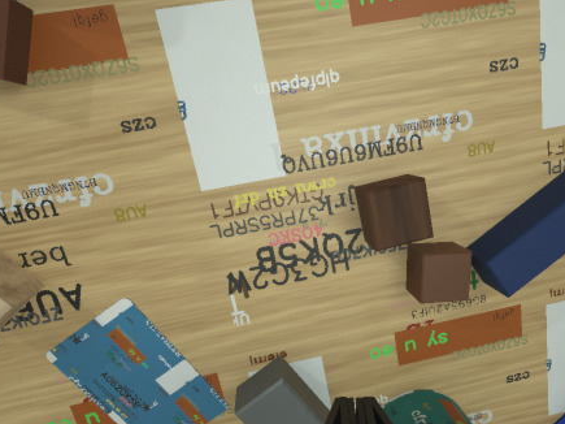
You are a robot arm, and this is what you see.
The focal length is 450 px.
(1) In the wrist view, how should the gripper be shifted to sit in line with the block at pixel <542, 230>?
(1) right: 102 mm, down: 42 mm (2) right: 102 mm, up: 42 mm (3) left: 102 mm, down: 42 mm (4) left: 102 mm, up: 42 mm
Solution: 2
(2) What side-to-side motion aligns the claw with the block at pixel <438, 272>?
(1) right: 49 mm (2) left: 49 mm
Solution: 1
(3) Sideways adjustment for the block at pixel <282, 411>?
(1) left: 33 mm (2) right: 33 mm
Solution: 1
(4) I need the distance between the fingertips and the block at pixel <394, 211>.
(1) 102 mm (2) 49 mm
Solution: 1
